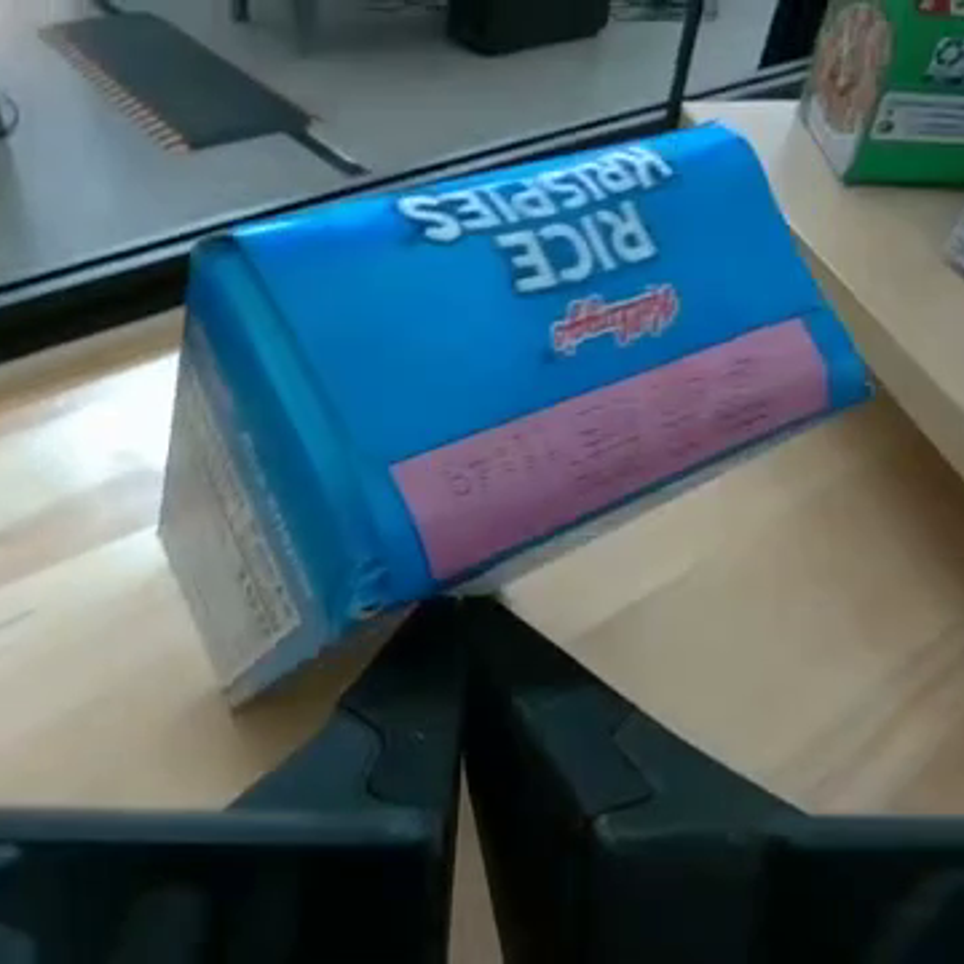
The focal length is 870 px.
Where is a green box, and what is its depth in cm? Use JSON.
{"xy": [922, 62], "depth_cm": 23.5}
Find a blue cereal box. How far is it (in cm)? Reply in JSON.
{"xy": [494, 346], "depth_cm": 8.4}
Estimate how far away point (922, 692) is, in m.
0.193
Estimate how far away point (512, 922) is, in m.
0.079
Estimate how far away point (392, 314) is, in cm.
8.2
